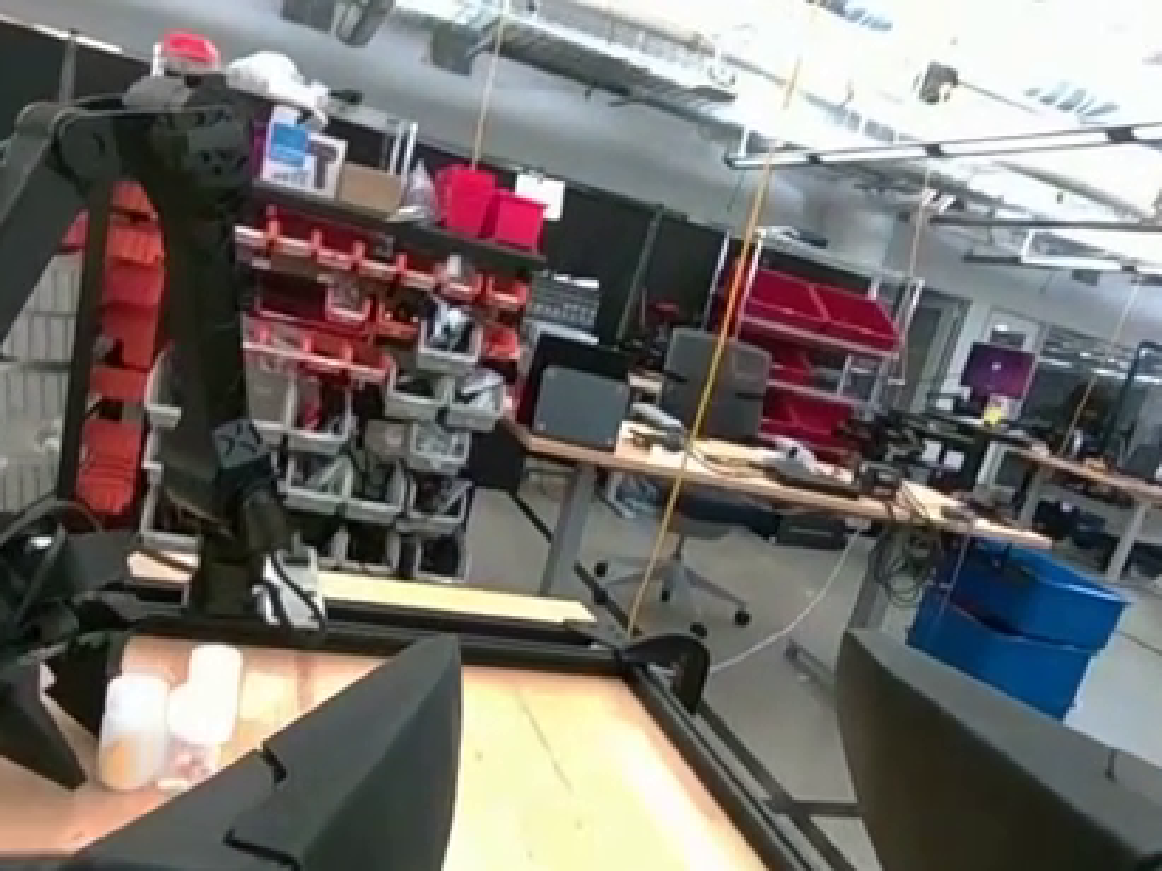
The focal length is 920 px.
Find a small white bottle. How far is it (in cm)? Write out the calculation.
Pixel: (131, 753)
Endpoints: (130, 790), (135, 675)
Size in the image = sqrt((135 - 130)^2 + (790 - 675)^2) = 115 px
Physical size: about 6.7 cm
Distance = focal length * physical size / size in the image = 920 * 6.7 / 115 = 53.6 cm
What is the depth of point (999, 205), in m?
5.555
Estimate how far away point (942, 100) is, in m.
4.865
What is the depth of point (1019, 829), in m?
0.071
